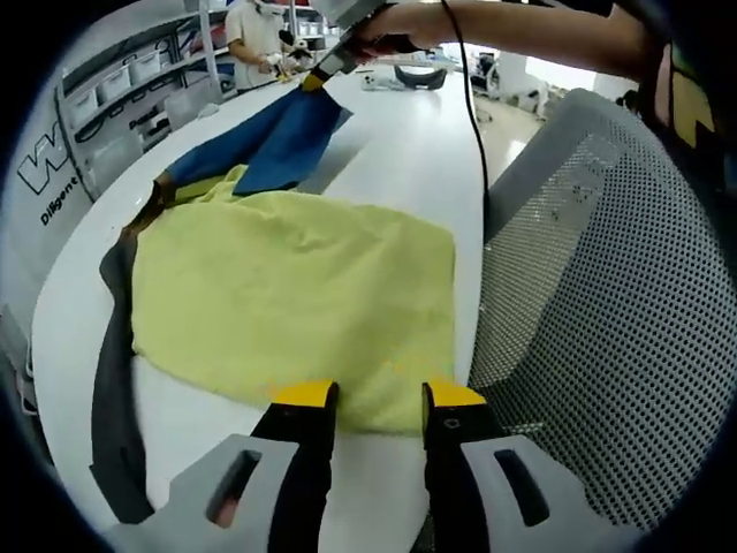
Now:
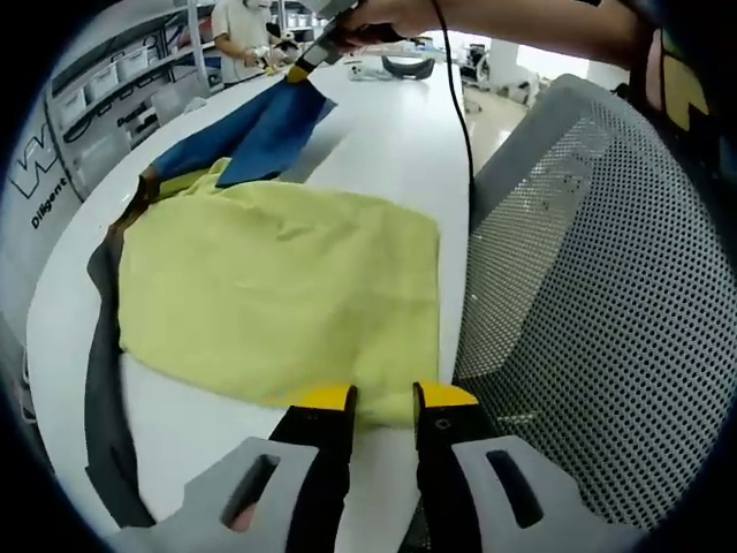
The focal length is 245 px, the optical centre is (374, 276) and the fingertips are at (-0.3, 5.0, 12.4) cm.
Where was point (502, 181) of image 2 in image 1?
[517, 194]
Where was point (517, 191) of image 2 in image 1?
[529, 202]
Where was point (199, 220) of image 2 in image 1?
[216, 228]
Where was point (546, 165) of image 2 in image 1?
[557, 176]
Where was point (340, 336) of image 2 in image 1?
[356, 347]
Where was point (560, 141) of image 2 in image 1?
[573, 154]
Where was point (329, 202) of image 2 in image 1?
[348, 213]
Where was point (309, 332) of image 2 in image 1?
[325, 341]
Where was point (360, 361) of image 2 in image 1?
[375, 370]
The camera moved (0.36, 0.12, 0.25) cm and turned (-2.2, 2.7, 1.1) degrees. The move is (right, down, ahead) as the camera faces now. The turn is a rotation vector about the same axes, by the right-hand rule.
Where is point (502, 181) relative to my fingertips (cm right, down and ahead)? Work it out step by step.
Match in image 1: (517, 194)
Lens distortion: too large to triangulate
Depth by eye ≈ 20.7 cm
Right of the camera ≈ 12.8 cm
Down from the camera ≈ -9.5 cm
Offset = (right, down, depth) − fingertips = (12.8, -9.5, 20.7) − (-0.3, 5.0, 12.4) = (13.1, -14.5, 8.3) cm
Between the fingers? no
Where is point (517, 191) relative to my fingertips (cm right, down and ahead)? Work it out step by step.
Match in image 1: (529, 202)
Lens distortion: too large to triangulate
Depth by eye ≈ 19.1 cm
Right of the camera ≈ 13.4 cm
Down from the camera ≈ -7.9 cm
Offset = (right, down, depth) − fingertips = (13.4, -7.9, 19.1) − (-0.3, 5.0, 12.4) = (13.7, -12.9, 6.7) cm
Between the fingers? no
